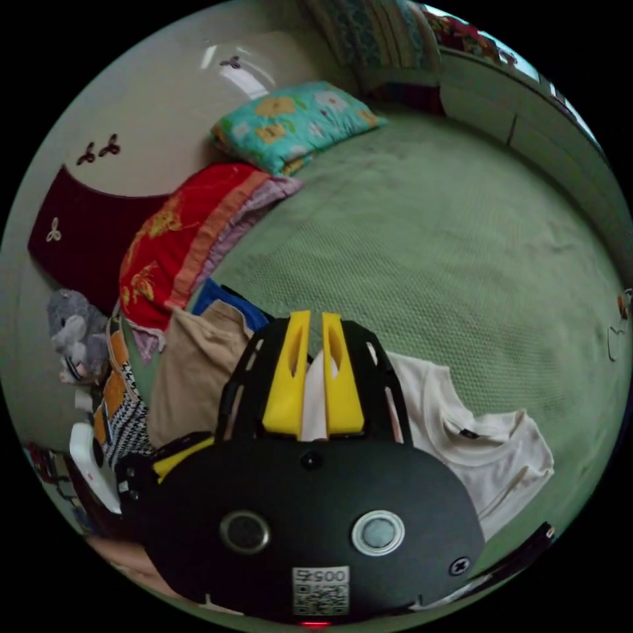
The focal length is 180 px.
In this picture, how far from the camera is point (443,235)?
Along the camera's viewing axis, point (443,235) is 10.7 inches out.

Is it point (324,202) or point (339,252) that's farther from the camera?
Looking at point (324,202) and point (339,252), the one further back is point (324,202).

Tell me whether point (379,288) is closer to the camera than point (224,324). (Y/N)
N

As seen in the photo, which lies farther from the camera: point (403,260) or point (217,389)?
Ranking point (403,260) and point (217,389) by depth, the farther comes out as point (403,260).

